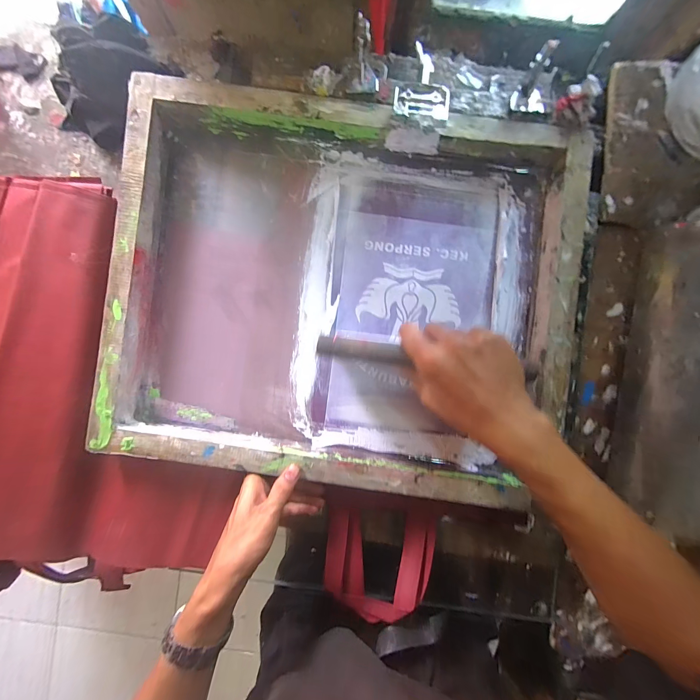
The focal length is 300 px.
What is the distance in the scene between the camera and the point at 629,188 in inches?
15.56

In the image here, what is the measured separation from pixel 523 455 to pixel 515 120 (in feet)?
1.250

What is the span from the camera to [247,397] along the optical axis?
0.400m

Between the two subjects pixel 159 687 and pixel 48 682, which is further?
pixel 48 682

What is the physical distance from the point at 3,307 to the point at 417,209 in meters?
0.515

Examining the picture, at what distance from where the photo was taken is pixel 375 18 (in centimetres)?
39.8

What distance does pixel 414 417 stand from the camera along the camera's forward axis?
0.395m

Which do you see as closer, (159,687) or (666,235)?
(159,687)

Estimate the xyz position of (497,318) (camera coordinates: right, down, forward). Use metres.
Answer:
(0.194, -0.042, 0.397)

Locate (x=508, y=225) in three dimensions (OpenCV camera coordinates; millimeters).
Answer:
(208, -162, 394)

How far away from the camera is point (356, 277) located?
0.401 metres

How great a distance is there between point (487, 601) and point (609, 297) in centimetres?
43.1

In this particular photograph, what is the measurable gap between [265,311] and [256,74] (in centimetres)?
31.7

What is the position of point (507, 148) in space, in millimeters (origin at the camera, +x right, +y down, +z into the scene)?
(191, -244, 365)

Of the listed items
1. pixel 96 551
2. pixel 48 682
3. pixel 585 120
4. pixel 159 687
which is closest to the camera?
pixel 159 687

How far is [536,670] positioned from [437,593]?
0.334 metres

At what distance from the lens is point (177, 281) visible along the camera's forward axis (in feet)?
1.298

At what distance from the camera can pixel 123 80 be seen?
1.225ft

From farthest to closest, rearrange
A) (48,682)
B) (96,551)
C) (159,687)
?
(48,682) → (96,551) → (159,687)

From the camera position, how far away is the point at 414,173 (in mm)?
399

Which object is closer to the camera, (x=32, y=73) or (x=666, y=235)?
(x=666, y=235)

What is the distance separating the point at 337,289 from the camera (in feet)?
1.318

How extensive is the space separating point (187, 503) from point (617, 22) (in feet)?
3.031
